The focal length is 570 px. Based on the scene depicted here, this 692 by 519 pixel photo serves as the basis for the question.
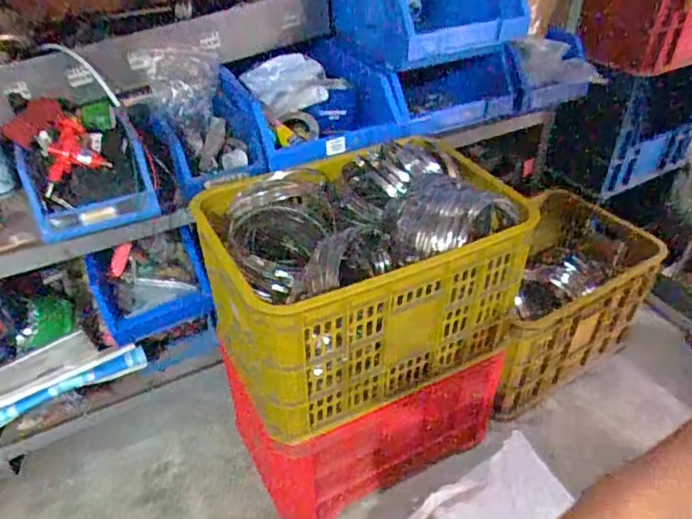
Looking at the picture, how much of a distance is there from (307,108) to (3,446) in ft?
3.19

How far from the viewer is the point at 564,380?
150.7 centimetres

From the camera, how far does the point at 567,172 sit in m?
1.66

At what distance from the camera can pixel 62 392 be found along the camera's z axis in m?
1.15

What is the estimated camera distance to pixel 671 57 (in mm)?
1387

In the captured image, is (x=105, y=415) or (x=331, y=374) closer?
(x=331, y=374)

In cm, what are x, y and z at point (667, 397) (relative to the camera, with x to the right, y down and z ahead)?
(87.5, 37.4, 154.5)

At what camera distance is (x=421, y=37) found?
3.847 feet

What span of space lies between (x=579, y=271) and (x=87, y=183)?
122.0 cm

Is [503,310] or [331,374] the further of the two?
[503,310]

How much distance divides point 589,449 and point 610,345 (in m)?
0.30

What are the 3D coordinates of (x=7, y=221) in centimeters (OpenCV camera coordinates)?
(-66.0, -7.5, 110.9)

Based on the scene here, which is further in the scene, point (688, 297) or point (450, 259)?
point (688, 297)

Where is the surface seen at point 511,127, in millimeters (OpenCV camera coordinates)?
(406, -325, 1399)

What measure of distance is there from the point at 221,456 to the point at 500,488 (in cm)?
64.7

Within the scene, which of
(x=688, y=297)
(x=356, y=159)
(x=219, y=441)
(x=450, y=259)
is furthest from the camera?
(x=688, y=297)

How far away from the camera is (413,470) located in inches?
52.99

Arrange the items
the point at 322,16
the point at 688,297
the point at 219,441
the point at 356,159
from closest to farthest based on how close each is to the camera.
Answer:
the point at 356,159 < the point at 322,16 < the point at 219,441 < the point at 688,297

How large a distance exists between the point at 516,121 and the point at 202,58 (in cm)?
76.1

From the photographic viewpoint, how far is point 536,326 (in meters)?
1.26

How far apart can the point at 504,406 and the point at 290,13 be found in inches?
41.04

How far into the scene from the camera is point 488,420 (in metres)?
1.37

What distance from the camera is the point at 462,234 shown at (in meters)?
0.93
